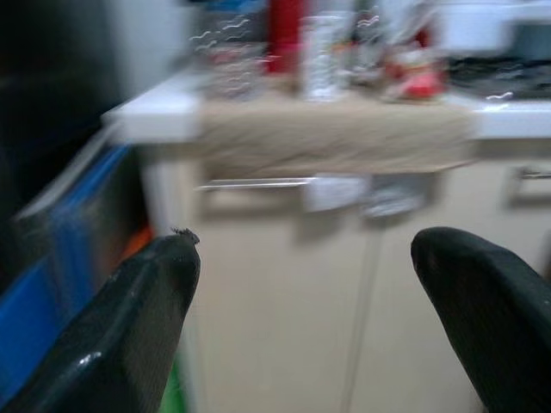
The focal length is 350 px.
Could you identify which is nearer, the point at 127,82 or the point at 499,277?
the point at 499,277

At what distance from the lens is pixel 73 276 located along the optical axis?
42.7cm

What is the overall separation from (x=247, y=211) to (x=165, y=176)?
5.04 inches

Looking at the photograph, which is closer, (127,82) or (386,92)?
(386,92)

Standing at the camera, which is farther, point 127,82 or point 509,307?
point 127,82

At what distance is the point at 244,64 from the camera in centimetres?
48.0

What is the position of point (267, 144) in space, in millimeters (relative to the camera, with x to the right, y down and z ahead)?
(-14, -84, 473)

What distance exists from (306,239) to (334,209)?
0.224 ft

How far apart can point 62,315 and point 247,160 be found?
0.311m

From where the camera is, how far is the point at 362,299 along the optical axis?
0.638 metres

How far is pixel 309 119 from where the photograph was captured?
469 millimetres

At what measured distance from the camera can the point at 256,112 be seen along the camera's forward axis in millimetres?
461

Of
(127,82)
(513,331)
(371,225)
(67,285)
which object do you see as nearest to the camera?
(513,331)

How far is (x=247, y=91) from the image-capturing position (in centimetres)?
49.1

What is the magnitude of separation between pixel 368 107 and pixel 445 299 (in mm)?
433

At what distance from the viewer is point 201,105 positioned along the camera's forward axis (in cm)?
47.6

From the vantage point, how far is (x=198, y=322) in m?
0.631

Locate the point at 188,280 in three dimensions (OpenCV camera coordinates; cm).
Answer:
(-2.4, 2.0, 9.3)

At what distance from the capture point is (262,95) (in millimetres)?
525

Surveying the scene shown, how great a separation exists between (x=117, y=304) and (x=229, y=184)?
0.444m

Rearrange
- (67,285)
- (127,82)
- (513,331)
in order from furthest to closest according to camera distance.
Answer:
(127,82) > (67,285) > (513,331)

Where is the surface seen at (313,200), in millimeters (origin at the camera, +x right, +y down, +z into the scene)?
(51, -9, 502)

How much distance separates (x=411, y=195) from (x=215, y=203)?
0.966 ft
